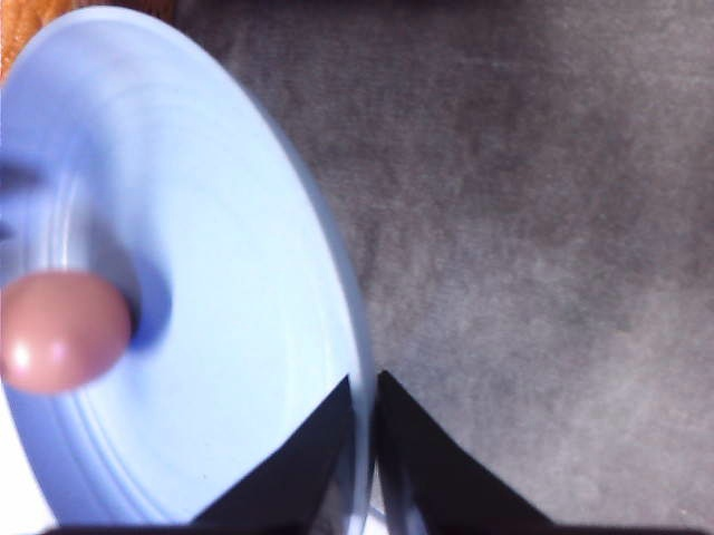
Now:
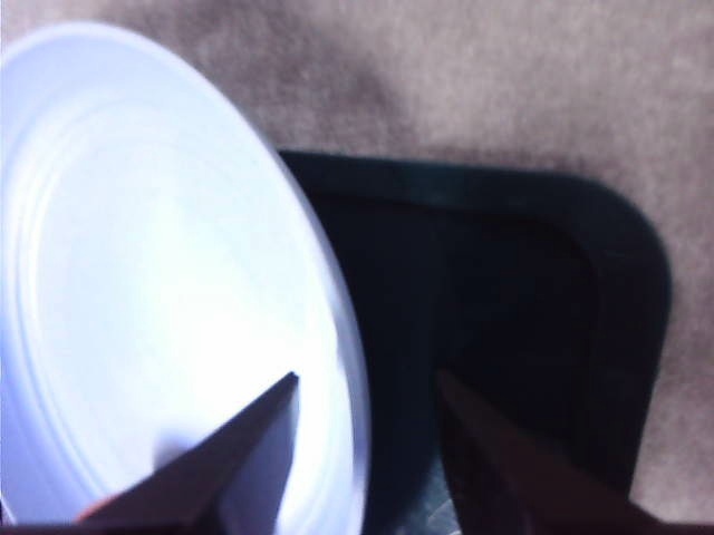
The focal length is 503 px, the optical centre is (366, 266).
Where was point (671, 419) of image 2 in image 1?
out of view
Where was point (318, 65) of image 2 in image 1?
out of view
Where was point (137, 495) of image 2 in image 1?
on the gripper
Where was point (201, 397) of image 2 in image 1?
out of view
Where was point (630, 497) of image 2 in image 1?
on the gripper
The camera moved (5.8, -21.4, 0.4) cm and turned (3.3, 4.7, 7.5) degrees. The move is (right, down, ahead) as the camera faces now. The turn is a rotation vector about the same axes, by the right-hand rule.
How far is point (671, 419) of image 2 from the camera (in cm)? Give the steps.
Match in image 1: out of view, so can't triangulate
Depth by eye ≈ 10.3 cm
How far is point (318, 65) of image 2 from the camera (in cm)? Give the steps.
Match in image 1: out of view, so can't triangulate
Depth by eye ≈ 13.4 cm
